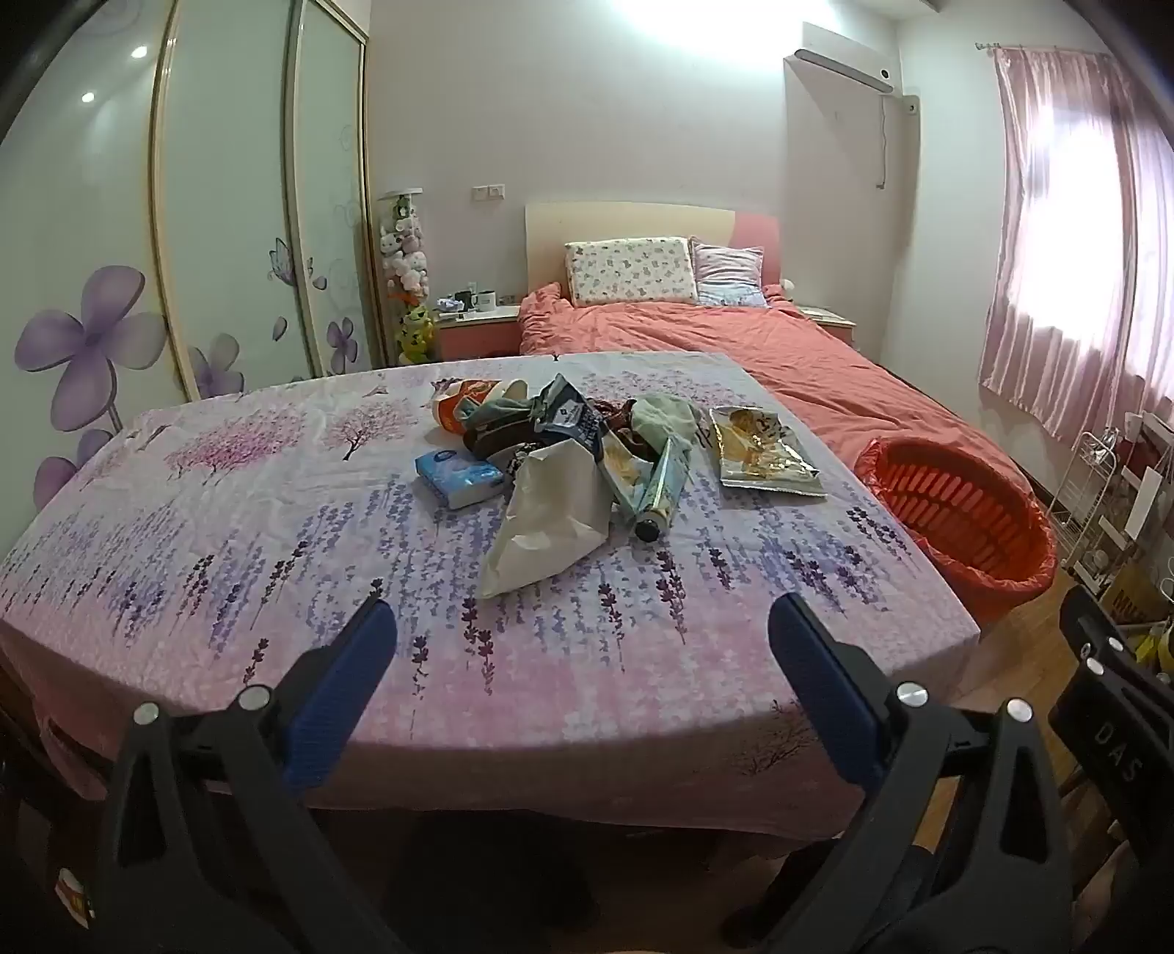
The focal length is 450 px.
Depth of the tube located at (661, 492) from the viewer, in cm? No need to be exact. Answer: approximately 33 centimetres
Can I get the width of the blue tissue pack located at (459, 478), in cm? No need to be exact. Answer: approximately 6 centimetres
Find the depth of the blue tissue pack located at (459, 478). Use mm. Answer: approximately 350 millimetres
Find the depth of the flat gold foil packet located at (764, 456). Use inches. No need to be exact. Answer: approximately 16 inches
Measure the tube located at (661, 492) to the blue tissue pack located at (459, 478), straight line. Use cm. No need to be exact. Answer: approximately 16 centimetres
